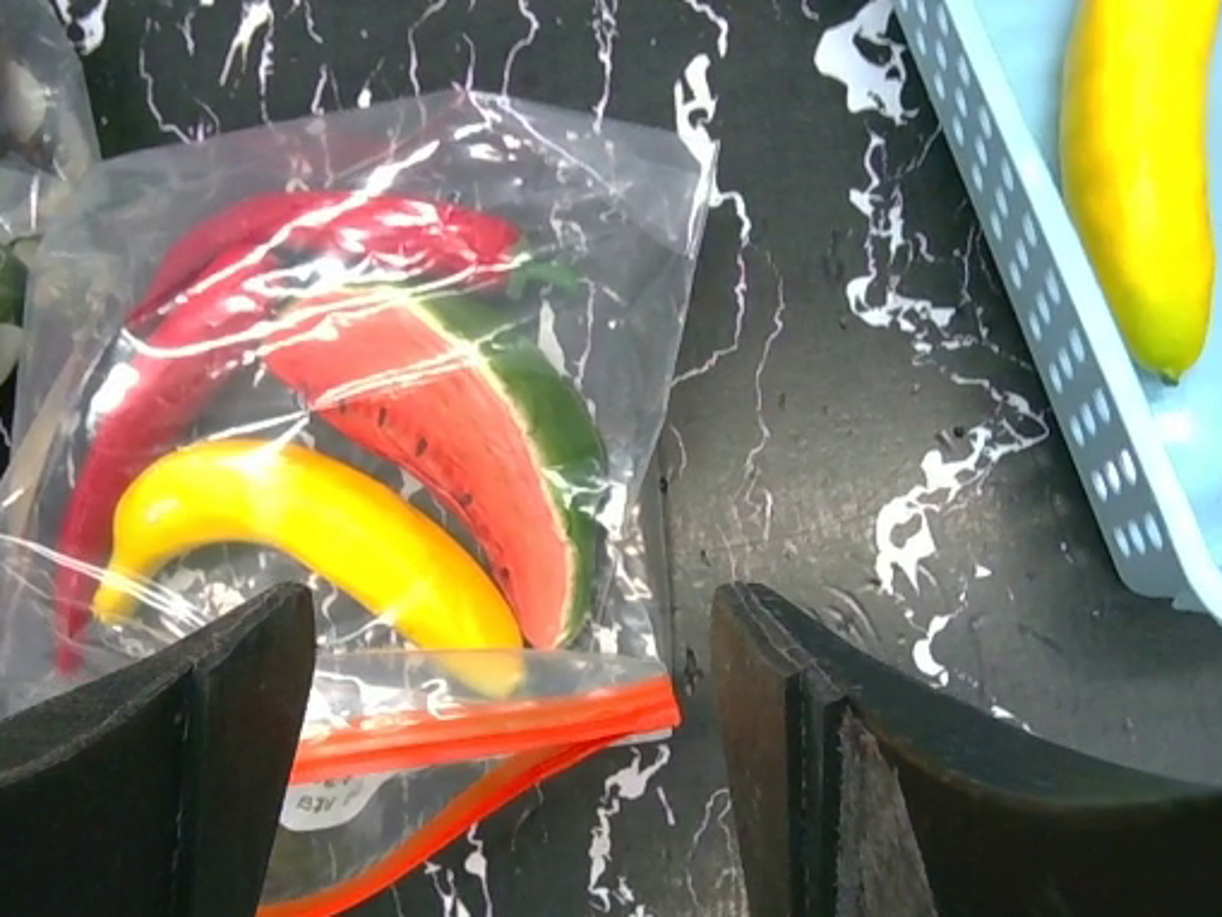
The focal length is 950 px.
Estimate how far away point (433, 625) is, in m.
0.277
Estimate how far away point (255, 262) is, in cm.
31.5
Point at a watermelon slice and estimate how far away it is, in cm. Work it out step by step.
Position in the image: (430, 382)
Edges: (340, 291), (595, 560)
Apparent size = sqrt((595 - 340)^2 + (560 - 291)^2) = 371 px
Physical size: about 11.6 cm
Distance from the camera = focal length * physical size / apparent size = 950 * 11.6 / 371 = 29.7 cm
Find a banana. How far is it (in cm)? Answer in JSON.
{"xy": [282, 495], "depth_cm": 29.4}
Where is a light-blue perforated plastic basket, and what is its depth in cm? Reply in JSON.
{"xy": [1203, 474], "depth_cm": 24.6}
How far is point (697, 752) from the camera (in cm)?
27.8
